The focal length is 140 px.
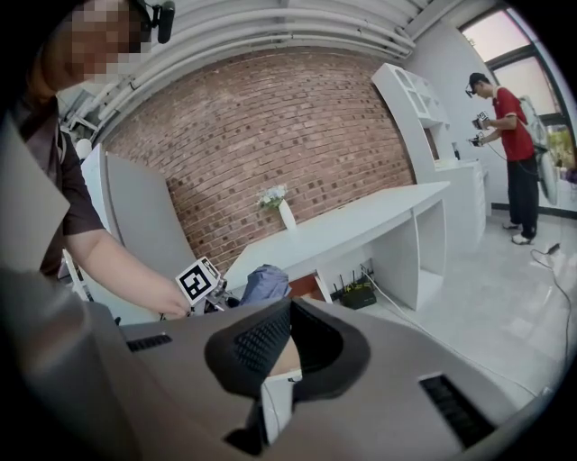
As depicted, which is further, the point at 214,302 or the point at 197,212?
the point at 197,212

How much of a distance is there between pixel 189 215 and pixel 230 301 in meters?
0.905

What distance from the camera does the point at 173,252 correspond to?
65.8 cm

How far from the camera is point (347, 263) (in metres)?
0.967

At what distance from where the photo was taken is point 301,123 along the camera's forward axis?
90.3 centimetres

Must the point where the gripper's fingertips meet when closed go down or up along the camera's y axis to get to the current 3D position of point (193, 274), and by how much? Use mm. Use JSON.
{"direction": "down", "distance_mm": 29}

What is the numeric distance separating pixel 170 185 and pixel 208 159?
0.370 m

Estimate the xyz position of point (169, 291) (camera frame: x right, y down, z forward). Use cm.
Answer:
(-24.5, 12.1, 20.8)

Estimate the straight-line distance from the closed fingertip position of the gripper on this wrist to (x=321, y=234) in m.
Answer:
0.485

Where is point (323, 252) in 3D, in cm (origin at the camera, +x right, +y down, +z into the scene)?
(9.9, 6.4, 40.3)

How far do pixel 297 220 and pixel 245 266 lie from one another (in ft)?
1.866

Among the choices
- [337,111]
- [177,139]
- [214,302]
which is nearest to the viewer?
[214,302]

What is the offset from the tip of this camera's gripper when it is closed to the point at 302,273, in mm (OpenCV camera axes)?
(46, 82, 319)

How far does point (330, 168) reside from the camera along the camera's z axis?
3.234ft

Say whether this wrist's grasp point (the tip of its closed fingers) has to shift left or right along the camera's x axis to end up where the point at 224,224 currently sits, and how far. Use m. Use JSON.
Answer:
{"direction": "left", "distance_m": 0.476}

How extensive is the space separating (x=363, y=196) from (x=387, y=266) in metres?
0.596

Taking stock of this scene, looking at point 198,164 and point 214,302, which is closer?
point 214,302

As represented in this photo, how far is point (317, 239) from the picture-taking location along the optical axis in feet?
1.726

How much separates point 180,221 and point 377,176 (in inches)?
66.07

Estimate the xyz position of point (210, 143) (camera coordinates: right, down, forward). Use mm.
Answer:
(-597, -659, 829)

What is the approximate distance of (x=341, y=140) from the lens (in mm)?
964

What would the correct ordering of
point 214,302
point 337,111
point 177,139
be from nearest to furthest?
point 214,302
point 177,139
point 337,111

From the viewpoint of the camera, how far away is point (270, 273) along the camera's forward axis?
0.280 meters

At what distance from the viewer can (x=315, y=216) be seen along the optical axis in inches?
40.24

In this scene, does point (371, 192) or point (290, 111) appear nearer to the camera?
point (290, 111)

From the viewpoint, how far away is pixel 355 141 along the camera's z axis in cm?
98.1

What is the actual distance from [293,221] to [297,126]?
74.8 cm
